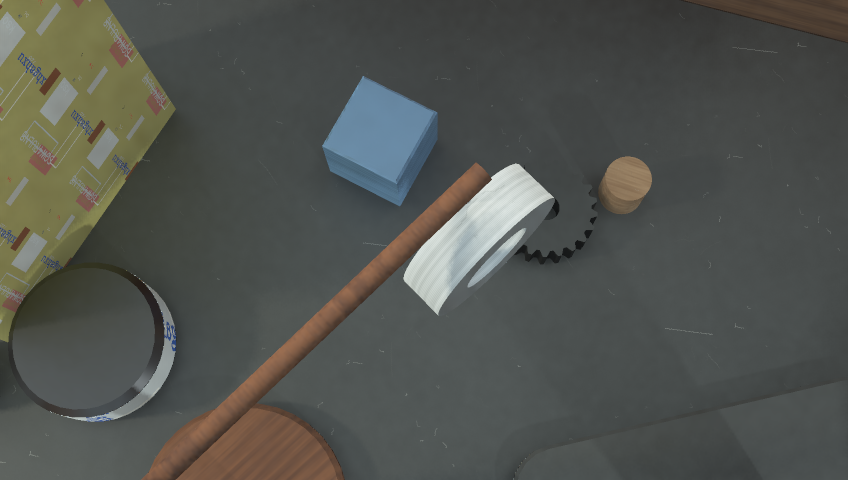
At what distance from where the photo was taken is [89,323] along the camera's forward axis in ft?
1.853

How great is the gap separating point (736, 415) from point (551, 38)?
0.814 feet

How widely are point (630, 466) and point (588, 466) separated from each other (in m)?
0.023

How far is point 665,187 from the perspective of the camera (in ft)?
2.020

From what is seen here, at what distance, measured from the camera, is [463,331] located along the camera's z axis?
23.48 inches

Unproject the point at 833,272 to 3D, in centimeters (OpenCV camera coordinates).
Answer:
(23.6, 1.9, 60.2)

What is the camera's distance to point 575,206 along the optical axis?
0.594 m

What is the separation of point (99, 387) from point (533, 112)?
29.4 cm

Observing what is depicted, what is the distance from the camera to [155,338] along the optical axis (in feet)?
1.846

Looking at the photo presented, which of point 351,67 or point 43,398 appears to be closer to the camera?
point 43,398

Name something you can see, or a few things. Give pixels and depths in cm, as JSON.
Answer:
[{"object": "block", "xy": [381, 140], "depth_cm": 57.6}]

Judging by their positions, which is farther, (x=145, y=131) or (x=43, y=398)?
(x=145, y=131)

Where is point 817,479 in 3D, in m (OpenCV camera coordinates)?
(0.212, 0.129, 0.563)

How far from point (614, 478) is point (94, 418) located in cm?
28.3

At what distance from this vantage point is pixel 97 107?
0.544 m

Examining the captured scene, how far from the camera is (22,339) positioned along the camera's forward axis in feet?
1.848

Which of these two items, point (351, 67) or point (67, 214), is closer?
point (67, 214)

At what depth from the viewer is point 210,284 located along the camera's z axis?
23.83 inches
